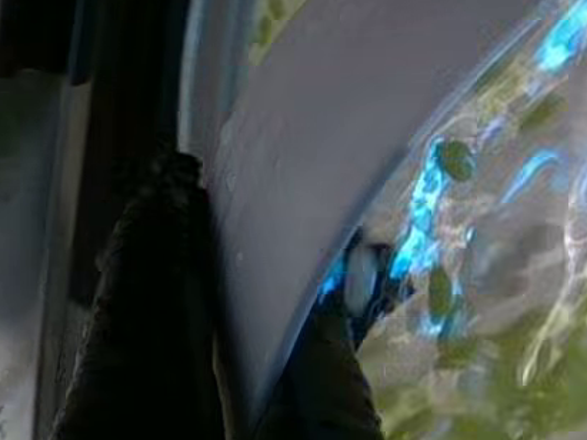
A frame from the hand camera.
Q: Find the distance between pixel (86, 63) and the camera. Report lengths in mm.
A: 161mm
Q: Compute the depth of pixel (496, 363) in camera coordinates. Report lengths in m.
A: 0.169m
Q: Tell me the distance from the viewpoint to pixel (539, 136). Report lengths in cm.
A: 15.7cm
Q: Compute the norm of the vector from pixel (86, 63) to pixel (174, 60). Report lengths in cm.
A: 1.5cm
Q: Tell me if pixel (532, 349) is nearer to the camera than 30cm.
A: yes
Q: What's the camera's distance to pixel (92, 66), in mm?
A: 161mm
